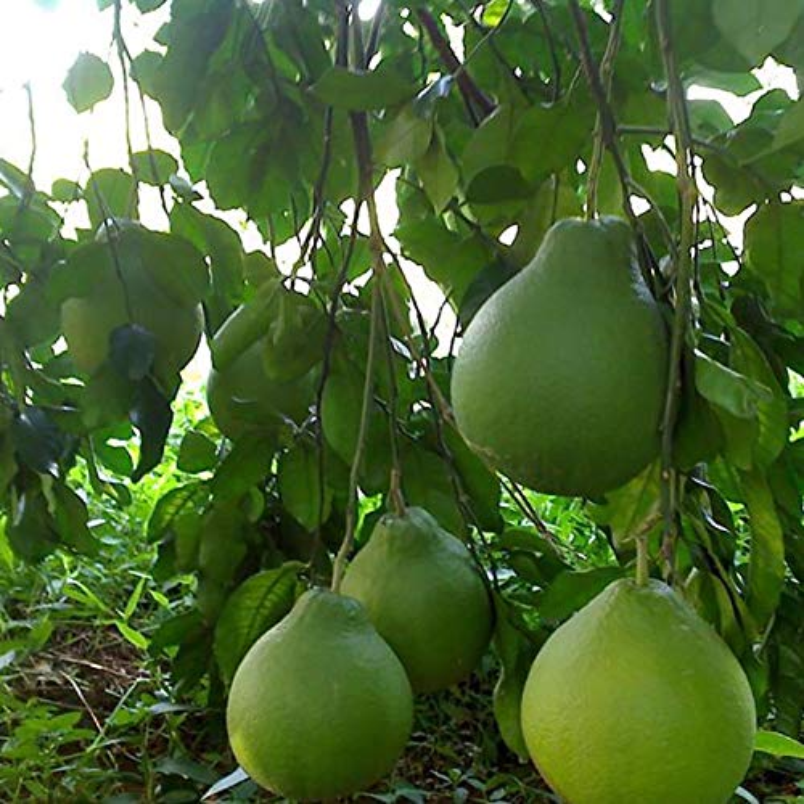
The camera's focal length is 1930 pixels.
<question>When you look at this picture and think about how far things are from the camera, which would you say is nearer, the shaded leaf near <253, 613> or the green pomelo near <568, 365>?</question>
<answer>green pomelo</answer>
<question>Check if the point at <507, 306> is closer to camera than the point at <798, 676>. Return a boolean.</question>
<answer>True</answer>
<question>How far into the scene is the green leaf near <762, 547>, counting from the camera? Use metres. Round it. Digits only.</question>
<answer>1.4</answer>
